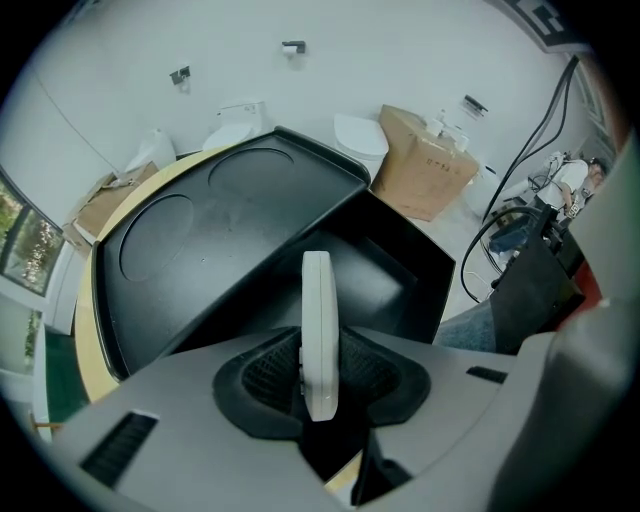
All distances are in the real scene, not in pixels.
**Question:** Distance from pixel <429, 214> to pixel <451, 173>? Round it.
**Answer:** 51 centimetres

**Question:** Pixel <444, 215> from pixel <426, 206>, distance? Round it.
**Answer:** 57 centimetres

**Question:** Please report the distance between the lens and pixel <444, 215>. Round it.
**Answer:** 150 centimetres

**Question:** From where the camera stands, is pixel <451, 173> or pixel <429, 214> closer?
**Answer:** Pixel <451, 173>

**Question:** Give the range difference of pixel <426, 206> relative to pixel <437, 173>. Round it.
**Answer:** 32 centimetres

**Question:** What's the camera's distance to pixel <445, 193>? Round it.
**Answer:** 105 centimetres

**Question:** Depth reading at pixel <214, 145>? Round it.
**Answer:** 90 centimetres

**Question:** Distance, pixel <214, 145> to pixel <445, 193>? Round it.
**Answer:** 198 centimetres

